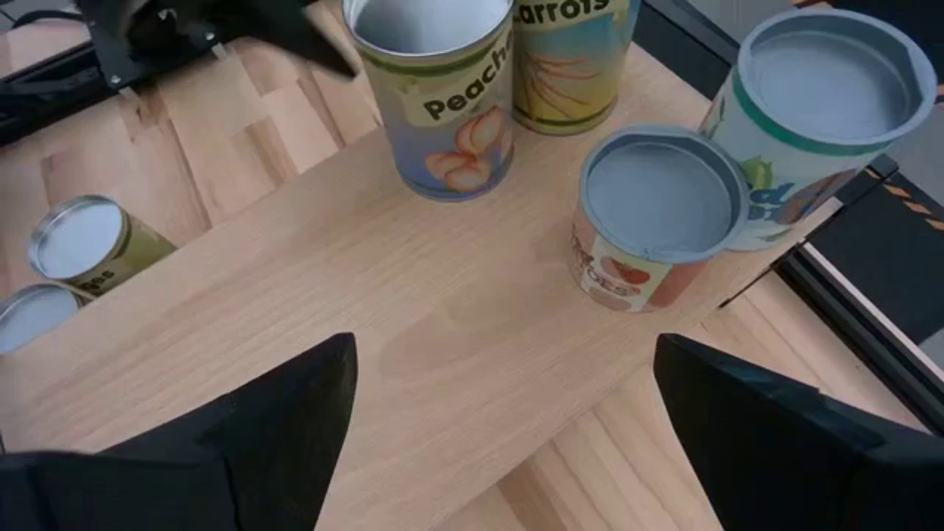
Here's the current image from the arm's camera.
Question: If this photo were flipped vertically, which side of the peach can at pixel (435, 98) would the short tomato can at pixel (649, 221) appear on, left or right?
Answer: right

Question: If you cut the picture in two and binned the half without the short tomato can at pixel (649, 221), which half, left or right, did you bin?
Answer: left

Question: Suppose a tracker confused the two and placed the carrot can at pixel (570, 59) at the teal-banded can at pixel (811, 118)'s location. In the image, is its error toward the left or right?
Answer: right

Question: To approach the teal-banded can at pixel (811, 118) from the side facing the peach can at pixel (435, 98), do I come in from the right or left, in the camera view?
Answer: left

